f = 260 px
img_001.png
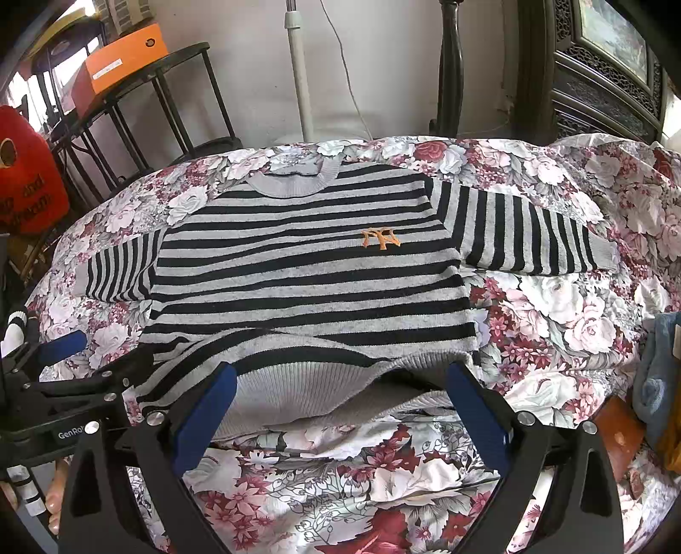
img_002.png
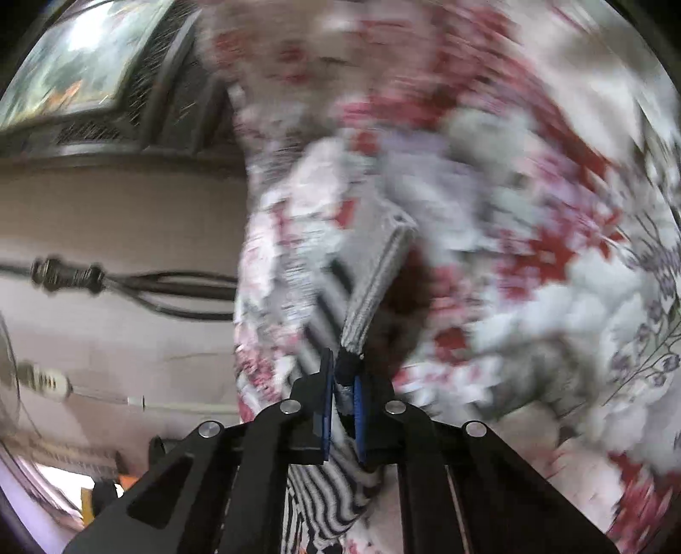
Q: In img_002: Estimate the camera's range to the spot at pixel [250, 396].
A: Roughly 0.286 m.
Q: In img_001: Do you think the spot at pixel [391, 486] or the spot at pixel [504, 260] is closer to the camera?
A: I'd say the spot at pixel [391, 486].
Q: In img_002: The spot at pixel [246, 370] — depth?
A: 0.289 m from the camera.
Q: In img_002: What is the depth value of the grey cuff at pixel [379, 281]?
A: About 0.102 m.
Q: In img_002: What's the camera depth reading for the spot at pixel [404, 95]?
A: Depth: 0.101 m.
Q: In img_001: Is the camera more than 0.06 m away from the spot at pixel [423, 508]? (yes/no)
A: Yes.
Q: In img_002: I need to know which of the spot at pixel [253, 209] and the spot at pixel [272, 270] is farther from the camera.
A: My answer is the spot at pixel [253, 209].
